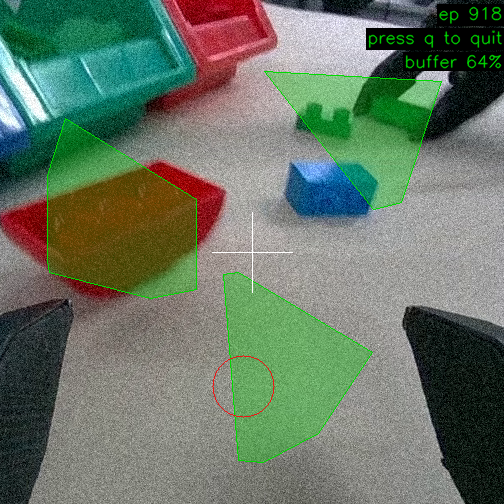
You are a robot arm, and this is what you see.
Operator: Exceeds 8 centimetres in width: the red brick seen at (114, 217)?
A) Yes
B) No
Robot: B
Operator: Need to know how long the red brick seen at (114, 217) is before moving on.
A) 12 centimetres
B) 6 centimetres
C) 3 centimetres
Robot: B
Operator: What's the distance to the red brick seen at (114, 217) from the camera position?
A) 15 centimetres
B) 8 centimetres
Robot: A
